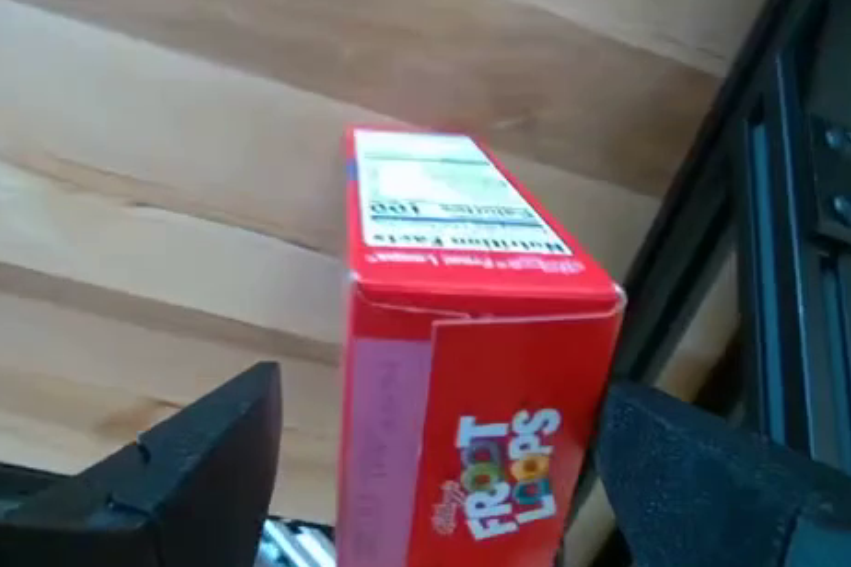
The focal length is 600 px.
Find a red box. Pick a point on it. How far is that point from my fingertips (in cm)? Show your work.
Where the fingertips would meet: at (441, 394), depth ≈ 10.9 cm
Red box: at (485, 306), depth ≈ 9.4 cm
Forward = object depth - fingertip depth = 9.4 - 10.9 = -1.5 cm
Right of the fingertips ≈ 0.5 cm
Down from the fingertips ≈ -1.6 cm
Distance = √(forward² + right² + down²) = √((-1.5)² + 0.5² + (-1.6)²) = 2.2 cm
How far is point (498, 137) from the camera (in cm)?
20.1
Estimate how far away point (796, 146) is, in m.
0.163
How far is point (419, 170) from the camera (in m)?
0.150
